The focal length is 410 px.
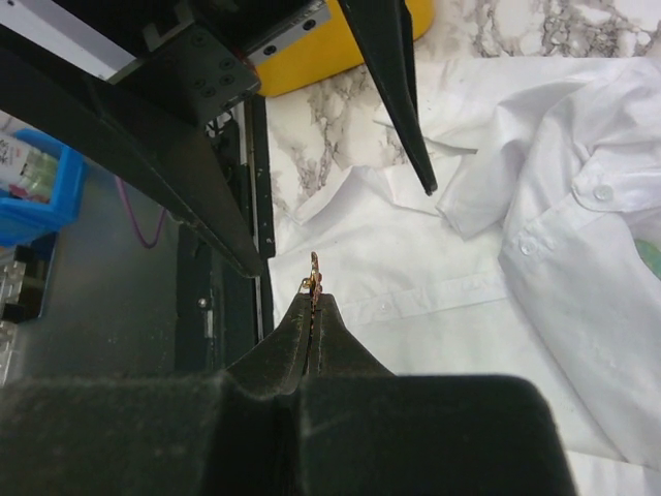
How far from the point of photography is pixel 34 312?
27.32 inches

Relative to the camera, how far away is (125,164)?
139 mm

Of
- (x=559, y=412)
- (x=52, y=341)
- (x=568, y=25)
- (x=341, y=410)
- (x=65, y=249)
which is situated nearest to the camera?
(x=341, y=410)

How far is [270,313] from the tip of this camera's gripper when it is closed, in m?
0.349

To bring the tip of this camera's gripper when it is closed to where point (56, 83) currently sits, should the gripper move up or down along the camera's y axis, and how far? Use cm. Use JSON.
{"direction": "up", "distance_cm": 6.8}

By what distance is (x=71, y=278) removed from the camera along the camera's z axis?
0.684 metres

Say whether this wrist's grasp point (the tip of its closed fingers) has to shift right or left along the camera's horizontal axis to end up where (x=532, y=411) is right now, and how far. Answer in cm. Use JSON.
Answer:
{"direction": "right", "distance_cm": 2.2}

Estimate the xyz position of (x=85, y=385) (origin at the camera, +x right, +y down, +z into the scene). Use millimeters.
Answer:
(-21, 11, 34)

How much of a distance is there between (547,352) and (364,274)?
0.622 ft

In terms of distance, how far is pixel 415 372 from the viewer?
0.384 m

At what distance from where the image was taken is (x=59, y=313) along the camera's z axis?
0.667 metres

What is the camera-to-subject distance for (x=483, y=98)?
447mm

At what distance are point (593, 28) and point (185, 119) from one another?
17.93 inches

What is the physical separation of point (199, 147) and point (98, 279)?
57.7 centimetres

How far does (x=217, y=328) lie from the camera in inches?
20.08

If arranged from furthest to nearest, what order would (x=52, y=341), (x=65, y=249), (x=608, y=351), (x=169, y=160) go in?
(x=65, y=249) → (x=52, y=341) → (x=608, y=351) → (x=169, y=160)

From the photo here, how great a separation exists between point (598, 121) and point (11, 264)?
923 millimetres

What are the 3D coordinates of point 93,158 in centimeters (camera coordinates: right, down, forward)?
(-8.2, -3.1, 13.7)

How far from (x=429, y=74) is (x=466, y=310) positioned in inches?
11.52

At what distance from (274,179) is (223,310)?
0.187 m

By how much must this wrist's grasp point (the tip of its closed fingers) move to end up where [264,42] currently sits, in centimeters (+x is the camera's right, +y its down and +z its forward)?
(-2.3, -10.7, 2.0)

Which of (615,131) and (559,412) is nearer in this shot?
(615,131)

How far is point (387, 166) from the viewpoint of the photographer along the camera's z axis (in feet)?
1.570

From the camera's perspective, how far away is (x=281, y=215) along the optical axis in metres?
0.526

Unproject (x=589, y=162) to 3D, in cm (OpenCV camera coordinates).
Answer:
(18.5, -6.3, 29.0)

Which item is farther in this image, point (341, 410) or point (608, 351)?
point (608, 351)
